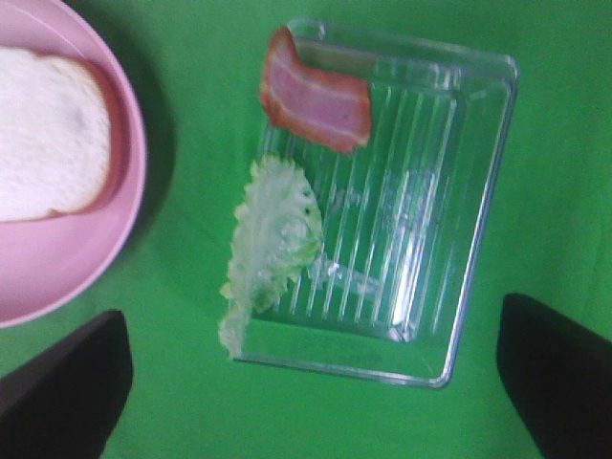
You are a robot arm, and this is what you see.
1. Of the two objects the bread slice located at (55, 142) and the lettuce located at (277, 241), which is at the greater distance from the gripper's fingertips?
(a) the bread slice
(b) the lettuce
a
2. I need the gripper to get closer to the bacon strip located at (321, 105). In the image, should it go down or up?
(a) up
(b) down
a
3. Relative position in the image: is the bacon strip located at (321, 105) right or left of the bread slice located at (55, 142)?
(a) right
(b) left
a
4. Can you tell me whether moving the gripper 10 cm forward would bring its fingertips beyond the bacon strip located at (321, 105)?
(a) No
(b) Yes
a
